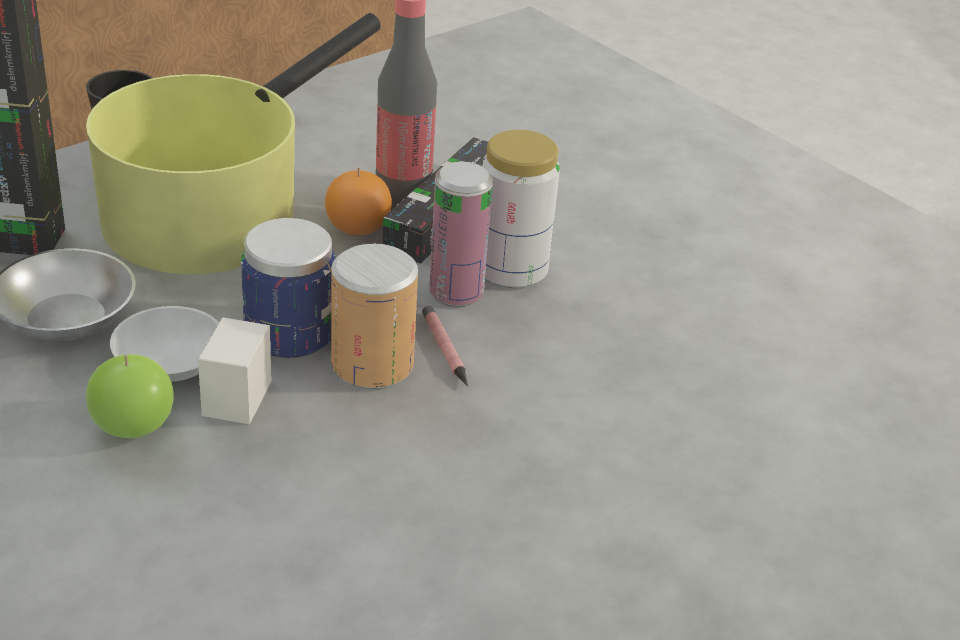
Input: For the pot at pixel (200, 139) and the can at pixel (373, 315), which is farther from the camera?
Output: the pot
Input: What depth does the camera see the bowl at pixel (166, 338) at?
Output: 1.28 m
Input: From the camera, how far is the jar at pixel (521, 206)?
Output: 1.33 m
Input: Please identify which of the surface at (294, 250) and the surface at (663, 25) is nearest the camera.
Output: the surface at (294, 250)
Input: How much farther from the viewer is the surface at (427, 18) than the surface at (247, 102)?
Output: 2.28 m
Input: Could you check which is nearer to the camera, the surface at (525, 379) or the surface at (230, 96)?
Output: the surface at (525, 379)
